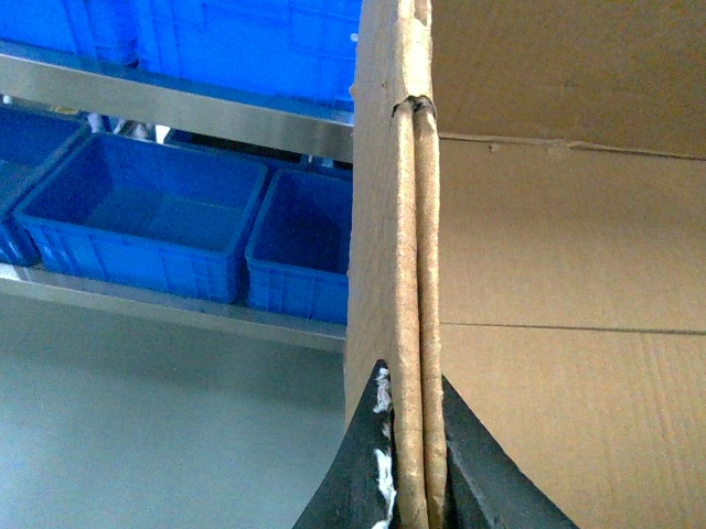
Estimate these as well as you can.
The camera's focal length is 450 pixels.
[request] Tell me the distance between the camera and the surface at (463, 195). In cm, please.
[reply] 31.8 cm.
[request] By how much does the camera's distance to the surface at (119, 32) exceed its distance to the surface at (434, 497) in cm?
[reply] 50.5 cm.
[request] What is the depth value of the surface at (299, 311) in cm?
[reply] 92.8 cm.
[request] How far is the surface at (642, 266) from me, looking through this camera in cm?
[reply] 31.6 cm.
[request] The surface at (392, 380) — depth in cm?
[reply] 7.7 cm.
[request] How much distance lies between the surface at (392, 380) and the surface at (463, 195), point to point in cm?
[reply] 26.0 cm.
